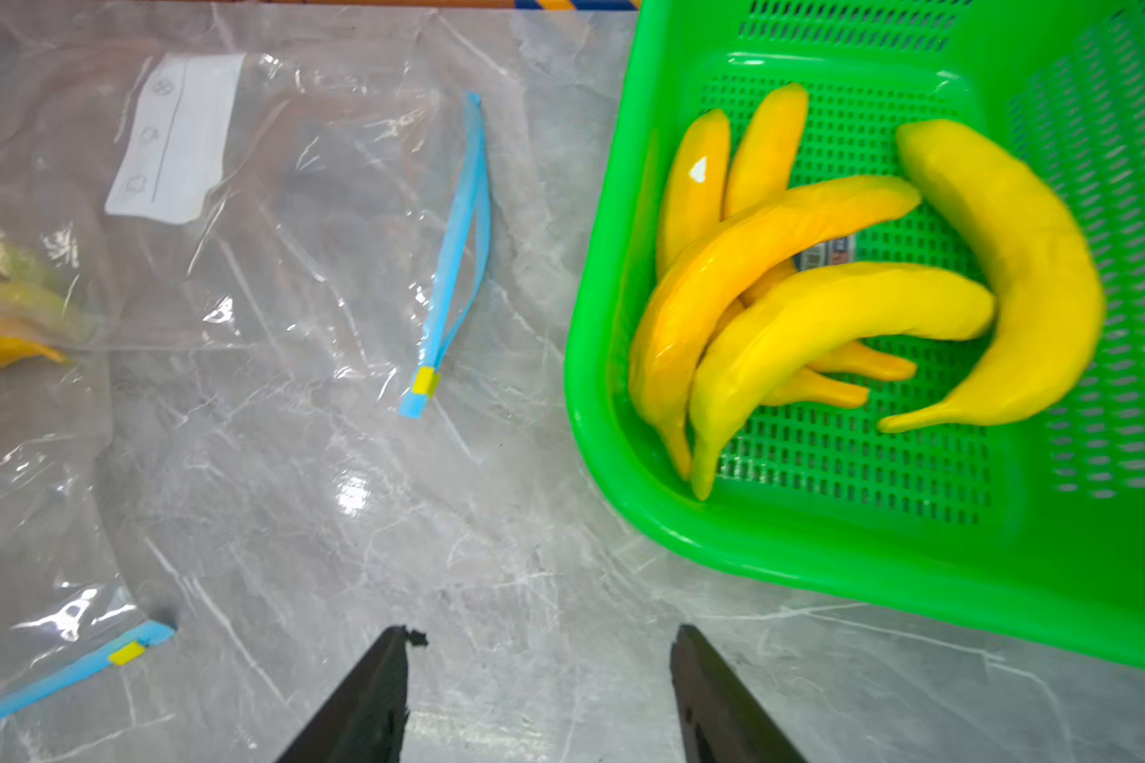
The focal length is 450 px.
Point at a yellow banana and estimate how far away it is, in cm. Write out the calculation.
Position in the image: (834, 306)
Edges: (692, 421), (944, 271)
Apparent size = √((944 - 692)² + (421 - 271)²) = 293 px
Physical size ≈ 14.0 cm
Distance from the camera = focal length · physical size / apparent size = 450 · 14.0 / 293 = 21.5 cm
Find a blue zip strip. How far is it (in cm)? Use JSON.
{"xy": [150, 632], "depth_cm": 24.2}
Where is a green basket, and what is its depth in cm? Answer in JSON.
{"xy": [1027, 529], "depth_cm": 22.1}
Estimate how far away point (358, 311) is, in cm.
29.8
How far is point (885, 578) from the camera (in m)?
0.140
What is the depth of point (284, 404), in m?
0.281
